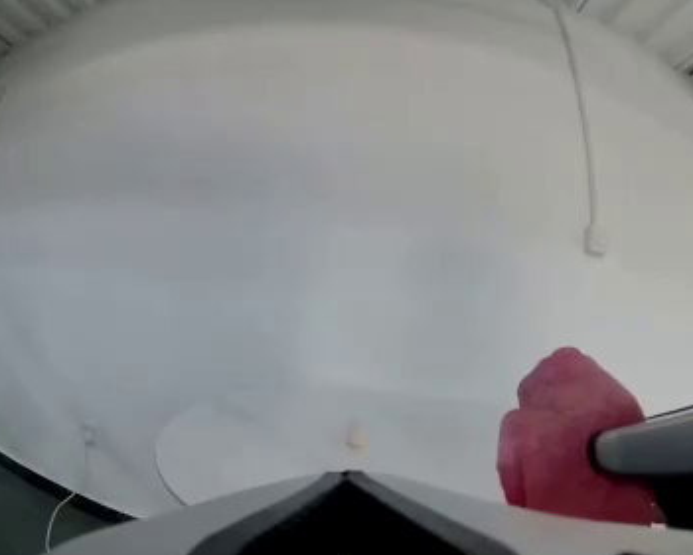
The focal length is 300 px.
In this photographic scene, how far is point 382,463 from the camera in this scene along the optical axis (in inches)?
15.78

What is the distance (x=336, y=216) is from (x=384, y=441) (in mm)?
618

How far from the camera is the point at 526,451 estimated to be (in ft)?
0.453

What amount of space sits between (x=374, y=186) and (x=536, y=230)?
52.2 cm

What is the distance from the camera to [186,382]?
811 millimetres

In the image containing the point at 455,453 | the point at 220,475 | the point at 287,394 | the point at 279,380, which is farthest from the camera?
the point at 279,380

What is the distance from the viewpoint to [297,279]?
847 mm

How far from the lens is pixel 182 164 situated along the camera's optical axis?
0.894m

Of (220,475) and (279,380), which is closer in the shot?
(220,475)

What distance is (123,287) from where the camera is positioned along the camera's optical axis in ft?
2.787

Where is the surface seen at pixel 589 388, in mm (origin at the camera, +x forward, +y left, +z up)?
(148, -154, -63)

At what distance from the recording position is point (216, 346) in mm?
824

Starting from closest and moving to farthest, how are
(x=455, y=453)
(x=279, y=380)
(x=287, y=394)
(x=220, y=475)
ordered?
(x=220, y=475)
(x=455, y=453)
(x=287, y=394)
(x=279, y=380)

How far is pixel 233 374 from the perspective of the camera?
2.669 ft

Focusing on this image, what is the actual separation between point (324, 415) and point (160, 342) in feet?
1.989

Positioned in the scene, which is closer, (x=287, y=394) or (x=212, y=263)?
(x=287, y=394)

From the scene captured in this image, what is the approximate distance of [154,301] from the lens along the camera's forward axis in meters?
0.843

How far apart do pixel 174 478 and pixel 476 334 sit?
81.1 cm

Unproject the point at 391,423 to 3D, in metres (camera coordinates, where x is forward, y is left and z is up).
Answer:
(0.572, -0.098, -0.306)

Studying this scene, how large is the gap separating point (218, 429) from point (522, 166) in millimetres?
1100

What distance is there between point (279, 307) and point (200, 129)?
0.658 meters

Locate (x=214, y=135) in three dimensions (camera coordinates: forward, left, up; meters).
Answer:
(0.904, 0.423, 0.476)
